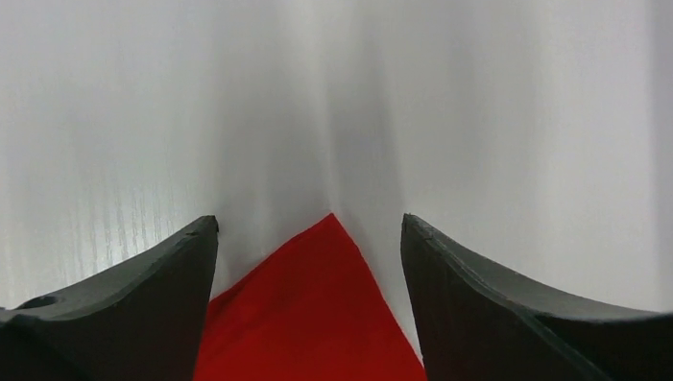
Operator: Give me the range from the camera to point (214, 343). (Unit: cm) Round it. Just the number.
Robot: 15
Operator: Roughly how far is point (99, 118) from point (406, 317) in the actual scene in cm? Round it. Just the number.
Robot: 14
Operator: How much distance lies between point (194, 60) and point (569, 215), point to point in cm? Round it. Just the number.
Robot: 16
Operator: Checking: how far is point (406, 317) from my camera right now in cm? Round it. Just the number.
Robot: 17
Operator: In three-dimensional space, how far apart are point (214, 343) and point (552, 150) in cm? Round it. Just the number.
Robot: 15
